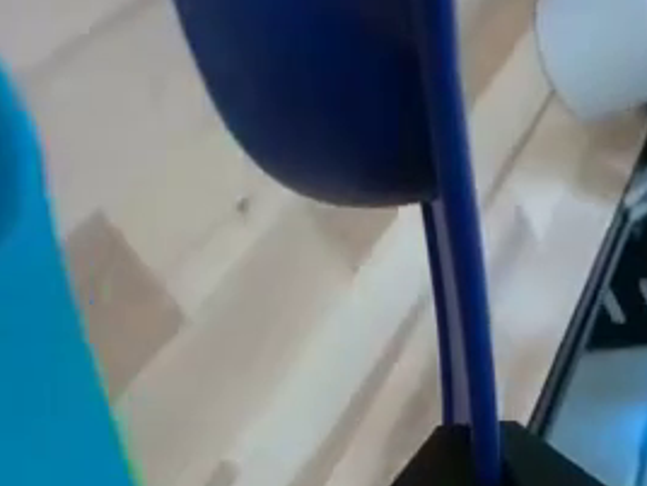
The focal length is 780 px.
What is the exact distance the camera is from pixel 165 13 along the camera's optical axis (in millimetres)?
293

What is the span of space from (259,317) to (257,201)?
45mm

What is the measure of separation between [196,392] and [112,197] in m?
0.071

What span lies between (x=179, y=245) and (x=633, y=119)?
0.482m

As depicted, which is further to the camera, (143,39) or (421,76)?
(143,39)

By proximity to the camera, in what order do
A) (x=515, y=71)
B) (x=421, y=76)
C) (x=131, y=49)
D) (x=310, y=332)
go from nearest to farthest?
(x=421, y=76) < (x=131, y=49) < (x=310, y=332) < (x=515, y=71)

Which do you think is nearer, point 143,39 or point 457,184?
point 457,184

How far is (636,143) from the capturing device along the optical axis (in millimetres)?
630

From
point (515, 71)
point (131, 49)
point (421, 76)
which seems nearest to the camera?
point (421, 76)

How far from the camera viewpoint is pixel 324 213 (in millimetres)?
339

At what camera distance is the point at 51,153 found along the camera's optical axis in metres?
0.250

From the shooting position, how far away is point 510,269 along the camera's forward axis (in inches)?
17.79

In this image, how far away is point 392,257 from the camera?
0.369 m

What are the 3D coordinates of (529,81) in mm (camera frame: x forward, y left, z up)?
(511, -135, 105)

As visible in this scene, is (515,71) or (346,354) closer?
(346,354)

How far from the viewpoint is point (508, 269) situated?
0.450m

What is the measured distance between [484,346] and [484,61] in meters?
0.410

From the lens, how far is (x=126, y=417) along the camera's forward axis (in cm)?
25.1

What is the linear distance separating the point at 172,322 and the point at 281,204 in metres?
0.073

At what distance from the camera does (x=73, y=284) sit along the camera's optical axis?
247 mm

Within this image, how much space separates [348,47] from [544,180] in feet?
1.456

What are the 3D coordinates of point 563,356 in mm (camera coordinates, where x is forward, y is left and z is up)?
(479, -153, -72)

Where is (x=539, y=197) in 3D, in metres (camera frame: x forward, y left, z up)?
(0.492, -0.138, 0.029)
